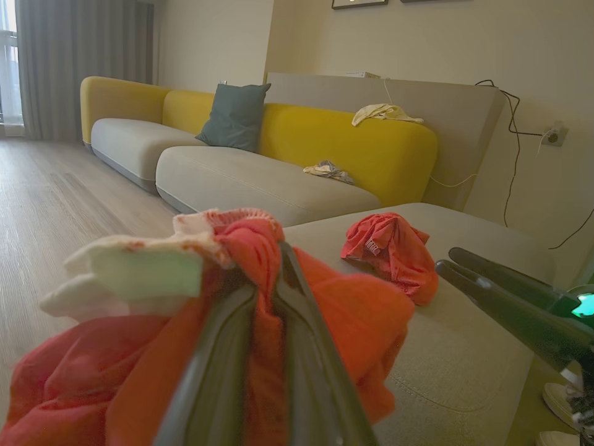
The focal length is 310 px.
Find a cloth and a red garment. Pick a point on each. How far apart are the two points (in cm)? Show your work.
Cloth: at (378, 110), depth ≈ 149.8 cm
Red garment: at (384, 243), depth ≈ 51.7 cm
Gap in the image plane ≈ 65.7 cm
Depth gap = 149.8 − 51.7 = 98.1 cm
Straight-line distance = √(gap in the image plane² + depth gap²) = √(65.7² + 98.1²) = 118.1 cm
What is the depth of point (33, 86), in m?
2.769
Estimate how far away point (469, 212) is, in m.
1.582
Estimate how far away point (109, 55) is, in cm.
318.0
